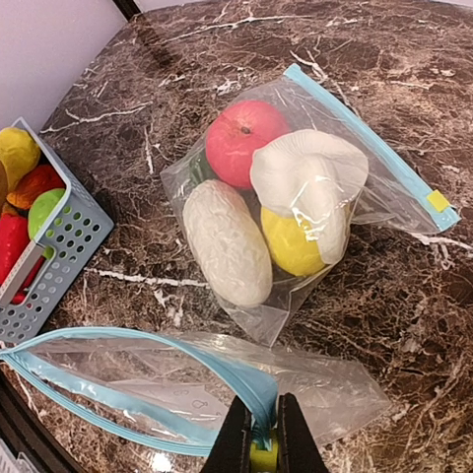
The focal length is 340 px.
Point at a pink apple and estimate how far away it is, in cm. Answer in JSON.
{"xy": [249, 123], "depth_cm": 26.1}
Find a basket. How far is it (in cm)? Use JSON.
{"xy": [77, 226], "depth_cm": 30.4}
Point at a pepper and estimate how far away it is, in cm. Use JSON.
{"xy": [11, 238], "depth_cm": 31.9}
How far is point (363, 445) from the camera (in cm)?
20.2
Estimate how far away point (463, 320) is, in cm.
21.4
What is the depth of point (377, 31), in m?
0.357
